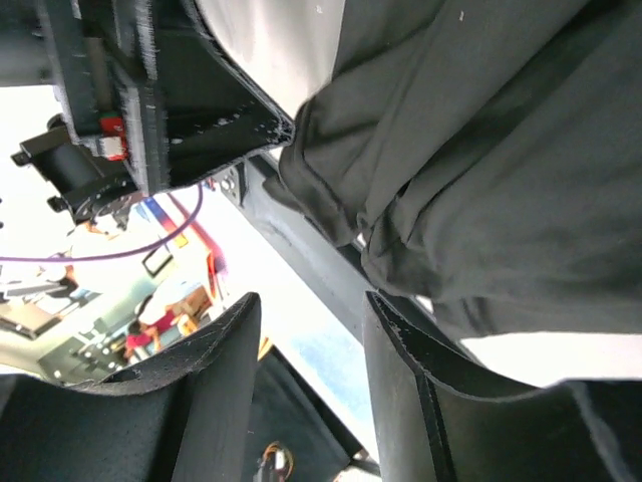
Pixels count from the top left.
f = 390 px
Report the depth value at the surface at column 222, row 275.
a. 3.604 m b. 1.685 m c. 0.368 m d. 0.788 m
d. 0.788 m

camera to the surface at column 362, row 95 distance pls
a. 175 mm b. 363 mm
a. 175 mm

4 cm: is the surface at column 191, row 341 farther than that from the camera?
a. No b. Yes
b. Yes

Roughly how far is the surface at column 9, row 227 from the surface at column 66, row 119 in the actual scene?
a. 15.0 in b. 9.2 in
b. 9.2 in

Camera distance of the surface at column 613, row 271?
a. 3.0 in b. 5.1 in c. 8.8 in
b. 5.1 in

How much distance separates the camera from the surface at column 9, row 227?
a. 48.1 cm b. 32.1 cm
b. 32.1 cm

